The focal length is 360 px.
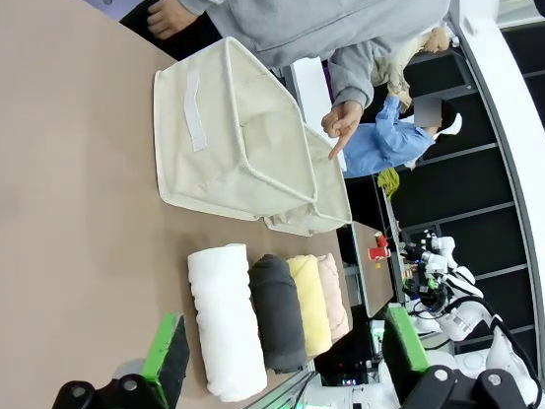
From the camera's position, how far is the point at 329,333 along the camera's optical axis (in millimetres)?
728

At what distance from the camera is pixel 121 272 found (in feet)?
1.236

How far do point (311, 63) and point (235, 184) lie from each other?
1428 mm

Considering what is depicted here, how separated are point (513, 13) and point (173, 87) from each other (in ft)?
16.766

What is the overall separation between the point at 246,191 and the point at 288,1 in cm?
45.8

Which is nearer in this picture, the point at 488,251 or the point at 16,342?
the point at 16,342

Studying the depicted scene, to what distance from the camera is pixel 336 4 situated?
688 millimetres

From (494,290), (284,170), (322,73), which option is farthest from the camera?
(494,290)

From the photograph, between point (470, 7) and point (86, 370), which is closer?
point (86, 370)

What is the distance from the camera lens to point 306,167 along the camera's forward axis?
687mm

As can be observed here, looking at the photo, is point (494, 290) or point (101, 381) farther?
point (494, 290)

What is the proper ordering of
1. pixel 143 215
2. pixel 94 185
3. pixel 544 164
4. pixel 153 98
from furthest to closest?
pixel 544 164
pixel 153 98
pixel 143 215
pixel 94 185

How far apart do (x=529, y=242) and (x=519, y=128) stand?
138.3 cm

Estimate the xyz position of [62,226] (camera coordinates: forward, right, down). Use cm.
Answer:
(31.8, -21.2, 2.0)

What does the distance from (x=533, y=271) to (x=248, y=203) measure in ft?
14.132

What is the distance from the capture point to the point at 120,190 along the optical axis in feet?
1.338

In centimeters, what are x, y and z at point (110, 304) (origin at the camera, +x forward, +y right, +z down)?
(34.8, -17.5, 10.6)

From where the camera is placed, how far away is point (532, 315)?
3456 millimetres

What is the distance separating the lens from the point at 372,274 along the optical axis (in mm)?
2351

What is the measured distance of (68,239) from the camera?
1.054ft

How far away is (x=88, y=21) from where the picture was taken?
1.305 ft

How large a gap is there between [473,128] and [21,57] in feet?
15.574

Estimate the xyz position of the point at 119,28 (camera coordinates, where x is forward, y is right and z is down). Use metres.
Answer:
(0.457, -0.229, -0.266)
